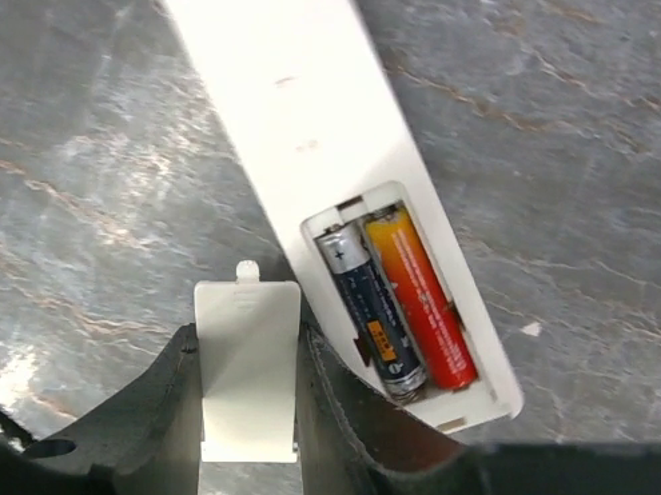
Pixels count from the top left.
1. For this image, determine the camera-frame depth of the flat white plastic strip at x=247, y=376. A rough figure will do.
Around 14 centimetres.
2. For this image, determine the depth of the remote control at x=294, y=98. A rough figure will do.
Around 12 centimetres.
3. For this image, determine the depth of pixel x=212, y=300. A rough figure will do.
Around 13 centimetres.
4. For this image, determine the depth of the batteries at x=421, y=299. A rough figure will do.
Around 13 centimetres.
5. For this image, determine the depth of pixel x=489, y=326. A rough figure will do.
Around 13 centimetres.
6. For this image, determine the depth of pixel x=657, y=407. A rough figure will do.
Around 15 centimetres.
